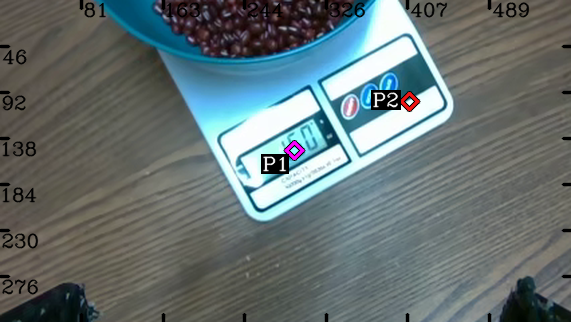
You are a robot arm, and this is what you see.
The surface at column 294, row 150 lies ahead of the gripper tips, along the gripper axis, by 179 millimetres.
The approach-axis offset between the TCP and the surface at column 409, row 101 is 197 millimetres.
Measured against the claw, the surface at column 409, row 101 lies right.
